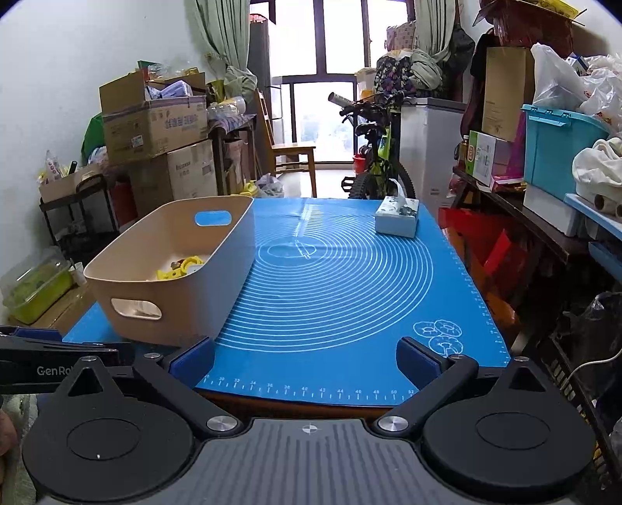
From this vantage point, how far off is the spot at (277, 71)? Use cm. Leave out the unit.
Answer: 257.7
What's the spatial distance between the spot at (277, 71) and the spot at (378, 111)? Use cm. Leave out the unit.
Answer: 189.1
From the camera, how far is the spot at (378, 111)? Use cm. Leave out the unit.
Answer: 139.8
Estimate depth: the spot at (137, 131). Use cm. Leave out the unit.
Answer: 88.1
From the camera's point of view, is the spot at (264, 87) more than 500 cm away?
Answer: no
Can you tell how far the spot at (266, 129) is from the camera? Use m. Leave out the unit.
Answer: 2.019
